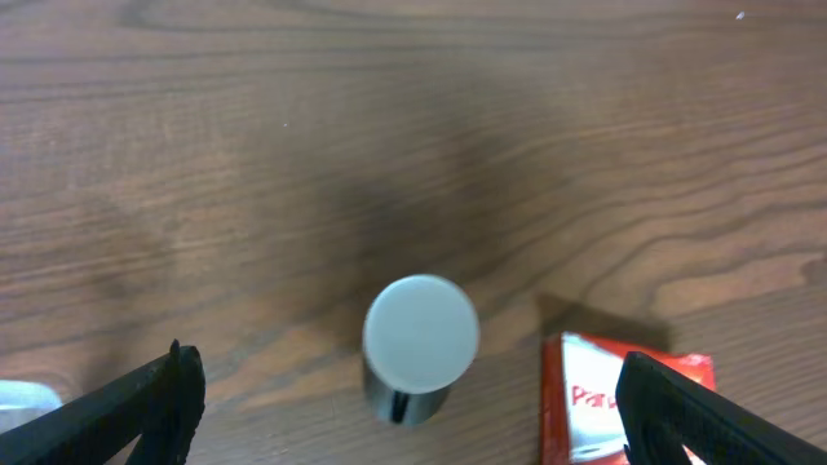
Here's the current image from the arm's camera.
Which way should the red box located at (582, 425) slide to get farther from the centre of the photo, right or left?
Right.
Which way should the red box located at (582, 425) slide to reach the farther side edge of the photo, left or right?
Left.
